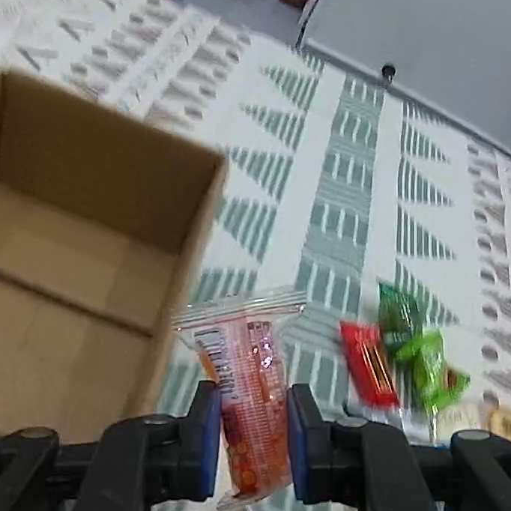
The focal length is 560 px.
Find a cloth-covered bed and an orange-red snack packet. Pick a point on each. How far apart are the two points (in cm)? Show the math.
Cloth-covered bed: at (374, 183), depth ~ 53.9 cm
Orange-red snack packet: at (250, 393), depth ~ 14.7 cm
Difference across the image ~ 16.3 cm
Depth difference = 53.9 - 14.7 = 39.2 cm
Straight-line distance = sqrt(difference across the image**2 + depth difference**2) = sqrt(16.3**2 + 39.2**2) = 42.5 cm
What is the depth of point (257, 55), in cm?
62.0
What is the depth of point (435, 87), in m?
1.591
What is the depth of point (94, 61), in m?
0.513
